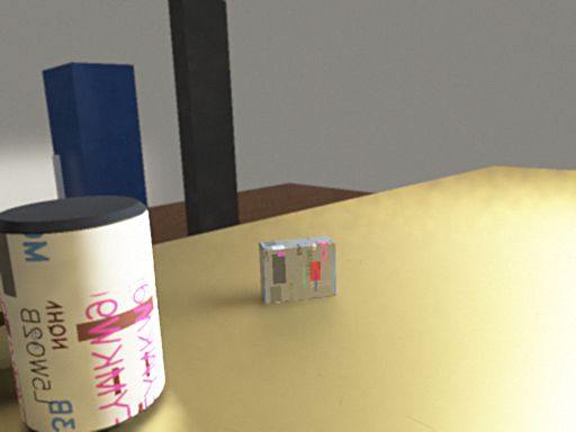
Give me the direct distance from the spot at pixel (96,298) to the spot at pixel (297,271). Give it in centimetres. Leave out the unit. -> 19.5
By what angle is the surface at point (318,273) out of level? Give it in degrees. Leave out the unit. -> 90
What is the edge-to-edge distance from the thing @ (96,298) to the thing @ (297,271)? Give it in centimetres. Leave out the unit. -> 11.8
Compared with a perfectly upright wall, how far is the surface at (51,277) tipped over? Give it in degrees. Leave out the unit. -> 0
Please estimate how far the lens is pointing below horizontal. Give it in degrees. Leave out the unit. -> 12
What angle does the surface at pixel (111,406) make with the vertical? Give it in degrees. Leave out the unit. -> 0
